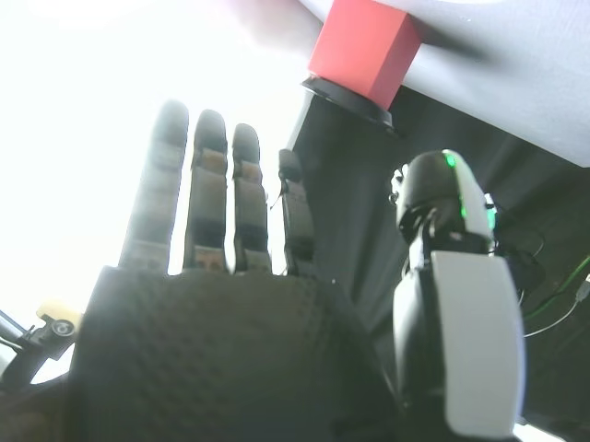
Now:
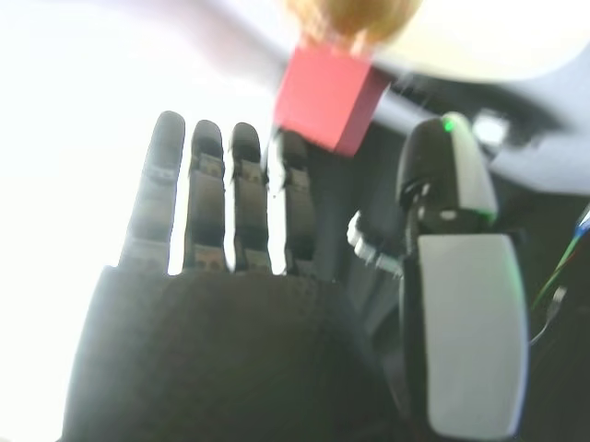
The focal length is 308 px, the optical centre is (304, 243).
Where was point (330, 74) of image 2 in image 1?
[364, 24]
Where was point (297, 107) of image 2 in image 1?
[330, 56]
